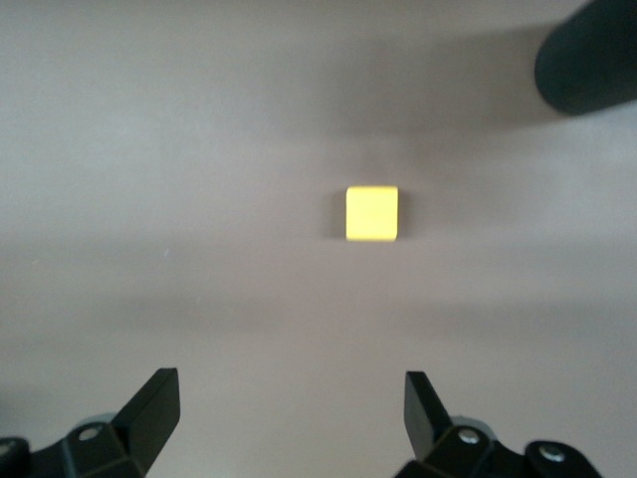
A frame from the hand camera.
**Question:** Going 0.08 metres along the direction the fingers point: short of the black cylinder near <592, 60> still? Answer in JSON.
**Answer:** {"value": true}

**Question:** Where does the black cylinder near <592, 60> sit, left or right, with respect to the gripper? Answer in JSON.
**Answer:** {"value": "right"}

